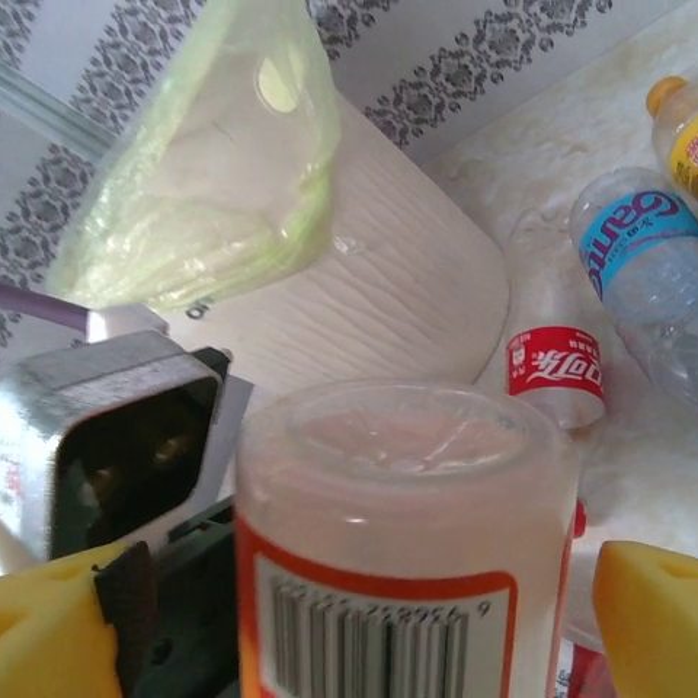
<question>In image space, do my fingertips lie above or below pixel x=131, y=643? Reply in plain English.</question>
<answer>The fingertips appear above pixel x=131, y=643 in the image.</answer>
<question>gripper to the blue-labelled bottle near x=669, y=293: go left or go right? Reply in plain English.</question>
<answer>Right, as far as I can tell.</answer>
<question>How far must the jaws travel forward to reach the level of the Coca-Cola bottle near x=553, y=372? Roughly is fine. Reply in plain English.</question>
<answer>About 242 millimetres.</answer>
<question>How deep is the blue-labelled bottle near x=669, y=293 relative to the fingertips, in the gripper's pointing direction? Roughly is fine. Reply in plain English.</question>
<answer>Roughly 228 millimetres ahead of the tips.</answer>
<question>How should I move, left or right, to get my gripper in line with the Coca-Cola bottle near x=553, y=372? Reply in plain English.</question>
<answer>Should be right.</answer>
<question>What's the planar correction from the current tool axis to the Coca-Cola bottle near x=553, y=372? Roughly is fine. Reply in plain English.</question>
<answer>Shift 113 millimetres right and 90 millimetres down.</answer>
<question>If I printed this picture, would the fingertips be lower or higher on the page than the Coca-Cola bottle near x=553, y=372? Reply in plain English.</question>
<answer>In the picture, the fingertips appear lower than the Coca-Cola bottle near x=553, y=372.</answer>
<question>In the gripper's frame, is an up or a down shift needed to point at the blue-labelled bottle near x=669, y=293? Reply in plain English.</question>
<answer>Shift down.</answer>
